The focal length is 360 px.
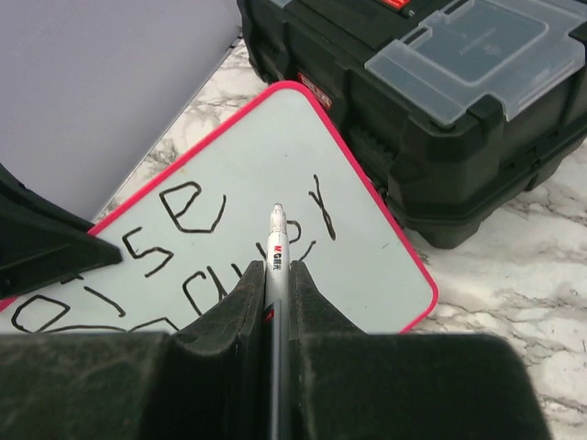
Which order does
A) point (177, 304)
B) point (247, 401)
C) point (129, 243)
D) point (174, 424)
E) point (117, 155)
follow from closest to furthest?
point (174, 424)
point (247, 401)
point (129, 243)
point (177, 304)
point (117, 155)

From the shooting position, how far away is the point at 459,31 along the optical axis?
0.969 ft

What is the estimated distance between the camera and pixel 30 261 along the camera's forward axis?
25.4 cm

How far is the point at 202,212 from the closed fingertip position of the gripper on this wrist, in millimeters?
164

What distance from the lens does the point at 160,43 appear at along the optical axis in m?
0.689

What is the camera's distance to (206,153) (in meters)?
0.282

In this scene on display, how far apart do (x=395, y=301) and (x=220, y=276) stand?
0.573 feet

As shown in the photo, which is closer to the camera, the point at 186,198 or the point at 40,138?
the point at 186,198

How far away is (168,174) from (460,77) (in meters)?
0.237

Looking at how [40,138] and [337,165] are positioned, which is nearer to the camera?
[337,165]

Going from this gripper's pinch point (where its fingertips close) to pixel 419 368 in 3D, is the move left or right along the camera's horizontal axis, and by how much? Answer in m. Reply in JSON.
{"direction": "right", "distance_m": 0.017}

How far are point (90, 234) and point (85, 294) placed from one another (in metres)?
0.052

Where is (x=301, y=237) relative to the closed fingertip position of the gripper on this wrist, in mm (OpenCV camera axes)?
(11, -6, 169)

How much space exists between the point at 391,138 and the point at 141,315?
266 mm

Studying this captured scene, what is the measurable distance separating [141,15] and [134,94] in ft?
0.460

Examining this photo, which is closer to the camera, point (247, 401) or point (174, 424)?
point (174, 424)

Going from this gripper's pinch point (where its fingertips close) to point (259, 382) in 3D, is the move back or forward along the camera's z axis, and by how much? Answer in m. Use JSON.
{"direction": "back", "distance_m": 0.045}

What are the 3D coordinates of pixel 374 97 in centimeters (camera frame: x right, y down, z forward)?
(6.8, -10.8, 31.1)

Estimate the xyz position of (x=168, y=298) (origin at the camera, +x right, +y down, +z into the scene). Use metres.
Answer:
(-0.108, 0.065, 0.304)

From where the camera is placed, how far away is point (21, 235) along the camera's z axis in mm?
244

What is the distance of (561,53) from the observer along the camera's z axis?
0.254 m

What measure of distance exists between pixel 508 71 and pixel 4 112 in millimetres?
662

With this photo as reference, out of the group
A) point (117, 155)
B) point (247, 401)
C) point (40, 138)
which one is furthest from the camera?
point (117, 155)

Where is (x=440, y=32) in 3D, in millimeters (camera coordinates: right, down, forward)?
(123, -161, 302)

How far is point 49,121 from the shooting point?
1.930 feet

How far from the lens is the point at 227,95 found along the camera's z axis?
2.267 ft

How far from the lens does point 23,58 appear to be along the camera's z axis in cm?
53.5
